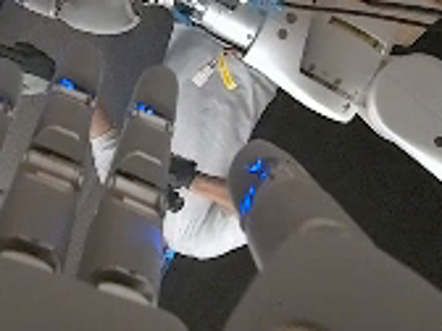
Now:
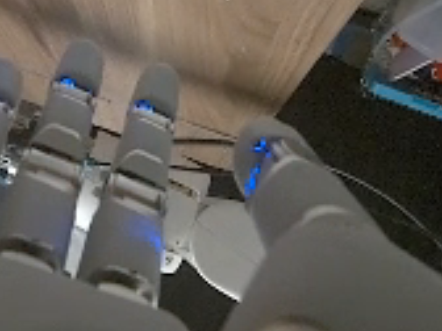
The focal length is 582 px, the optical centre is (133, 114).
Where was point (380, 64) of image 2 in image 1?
out of view
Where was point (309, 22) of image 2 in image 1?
out of view
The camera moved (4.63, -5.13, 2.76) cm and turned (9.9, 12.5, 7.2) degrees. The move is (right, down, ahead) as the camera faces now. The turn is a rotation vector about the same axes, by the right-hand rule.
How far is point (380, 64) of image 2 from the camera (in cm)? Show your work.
In image 1: out of view, so can't triangulate
Depth: about 169.8 cm
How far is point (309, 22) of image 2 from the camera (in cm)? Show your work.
In image 1: out of view, so can't triangulate
Depth: about 31.7 cm
